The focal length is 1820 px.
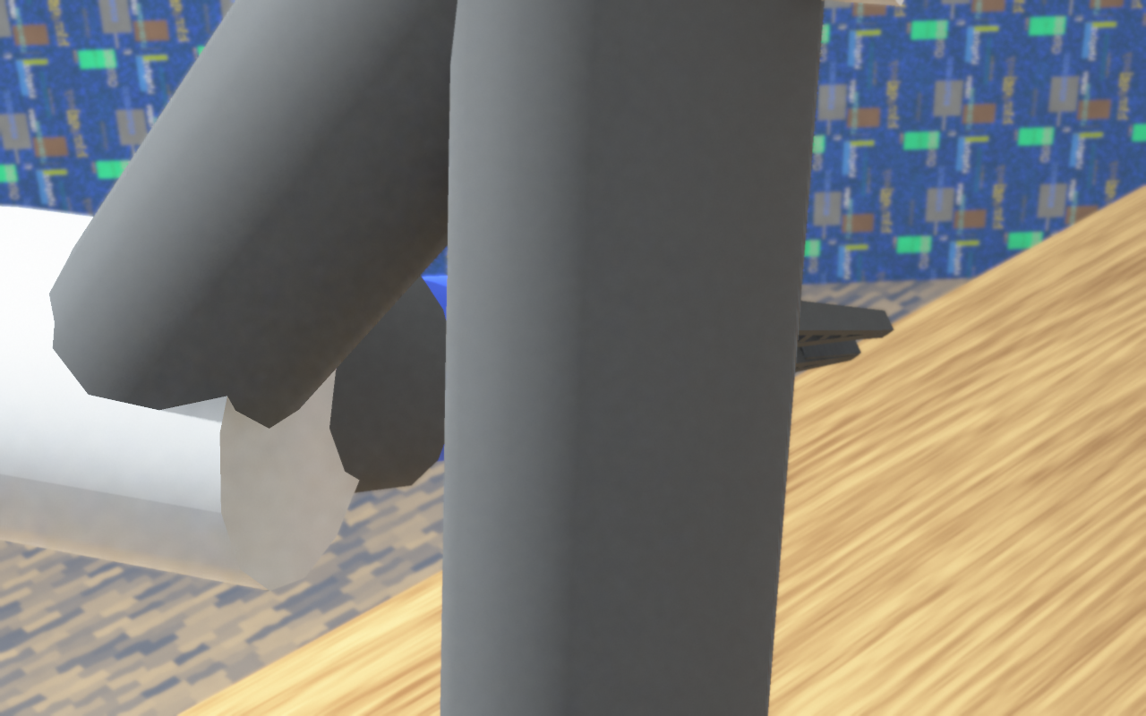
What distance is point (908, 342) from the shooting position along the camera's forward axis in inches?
45.53

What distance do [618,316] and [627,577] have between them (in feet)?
0.145

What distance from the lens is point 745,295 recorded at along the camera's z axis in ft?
0.940

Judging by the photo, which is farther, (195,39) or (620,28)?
(195,39)

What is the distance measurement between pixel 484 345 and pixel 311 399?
0.415ft

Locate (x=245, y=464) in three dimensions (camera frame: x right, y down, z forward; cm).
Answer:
(-6.9, 2.3, 38.6)

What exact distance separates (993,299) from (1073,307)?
51mm

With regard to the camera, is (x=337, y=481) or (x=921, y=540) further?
(x=921, y=540)

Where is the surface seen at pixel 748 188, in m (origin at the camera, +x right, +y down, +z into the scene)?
(0.027, -0.026, 0.281)

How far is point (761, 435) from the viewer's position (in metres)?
0.299

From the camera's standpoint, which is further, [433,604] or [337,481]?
[433,604]

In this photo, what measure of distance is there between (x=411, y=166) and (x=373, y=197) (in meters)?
0.011

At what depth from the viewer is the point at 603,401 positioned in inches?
11.26

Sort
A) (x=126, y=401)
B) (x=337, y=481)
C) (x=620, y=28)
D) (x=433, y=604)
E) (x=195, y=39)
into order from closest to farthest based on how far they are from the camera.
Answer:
(x=620, y=28)
(x=126, y=401)
(x=337, y=481)
(x=433, y=604)
(x=195, y=39)

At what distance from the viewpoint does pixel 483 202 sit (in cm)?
28.8

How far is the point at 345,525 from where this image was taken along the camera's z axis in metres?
2.561

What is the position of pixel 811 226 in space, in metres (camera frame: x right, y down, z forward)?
(0.409, -0.225, 3.127)

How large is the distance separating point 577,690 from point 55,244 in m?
0.173

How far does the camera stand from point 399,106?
1.008ft

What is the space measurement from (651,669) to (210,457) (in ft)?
0.390

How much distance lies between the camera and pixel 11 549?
99.69 inches

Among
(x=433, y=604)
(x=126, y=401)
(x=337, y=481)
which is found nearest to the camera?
(x=126, y=401)

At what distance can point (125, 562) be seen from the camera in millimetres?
415
